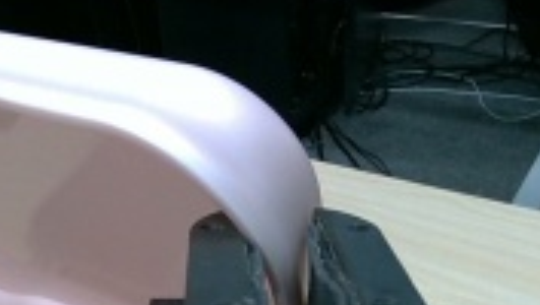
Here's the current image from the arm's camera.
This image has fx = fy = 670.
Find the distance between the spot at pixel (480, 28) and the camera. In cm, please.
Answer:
around 230.1 cm
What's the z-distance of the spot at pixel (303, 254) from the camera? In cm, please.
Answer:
around 11.4 cm
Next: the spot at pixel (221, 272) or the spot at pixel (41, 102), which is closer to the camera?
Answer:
the spot at pixel (221, 272)
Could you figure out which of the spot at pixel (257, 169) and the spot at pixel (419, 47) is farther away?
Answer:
the spot at pixel (419, 47)
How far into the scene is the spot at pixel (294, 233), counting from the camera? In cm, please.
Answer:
around 11.2 cm
